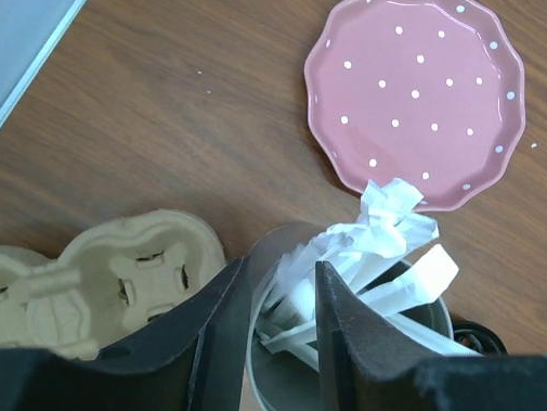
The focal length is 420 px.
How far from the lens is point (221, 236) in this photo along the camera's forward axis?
34.7cm

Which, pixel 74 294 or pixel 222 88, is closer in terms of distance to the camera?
pixel 74 294

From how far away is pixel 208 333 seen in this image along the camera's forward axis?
8.6cm

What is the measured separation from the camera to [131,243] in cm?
27.9

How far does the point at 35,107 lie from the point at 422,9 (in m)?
0.325

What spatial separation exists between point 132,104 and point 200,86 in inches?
2.16

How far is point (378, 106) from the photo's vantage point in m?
0.351

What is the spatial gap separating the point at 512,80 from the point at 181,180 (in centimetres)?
29.8

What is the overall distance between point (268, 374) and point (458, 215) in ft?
0.753

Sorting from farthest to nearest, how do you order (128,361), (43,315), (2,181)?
(2,181) > (43,315) > (128,361)

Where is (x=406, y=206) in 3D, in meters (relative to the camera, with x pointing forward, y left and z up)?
(0.146, -0.047, 0.000)

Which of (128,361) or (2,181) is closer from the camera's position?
(128,361)

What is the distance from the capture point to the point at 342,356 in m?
0.074

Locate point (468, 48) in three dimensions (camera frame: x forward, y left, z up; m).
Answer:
(0.357, -0.172, 0.139)

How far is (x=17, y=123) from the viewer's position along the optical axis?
0.331 m

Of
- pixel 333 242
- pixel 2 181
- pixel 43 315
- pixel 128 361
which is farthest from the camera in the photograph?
pixel 2 181

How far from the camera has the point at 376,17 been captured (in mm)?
347

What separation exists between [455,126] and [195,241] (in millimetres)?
242

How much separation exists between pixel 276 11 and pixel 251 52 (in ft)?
0.136

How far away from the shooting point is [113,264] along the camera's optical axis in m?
0.312

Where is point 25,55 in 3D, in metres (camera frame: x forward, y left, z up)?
(0.334, 0.189, 0.114)

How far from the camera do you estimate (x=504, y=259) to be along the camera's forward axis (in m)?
0.376

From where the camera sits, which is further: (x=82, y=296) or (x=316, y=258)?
(x=82, y=296)
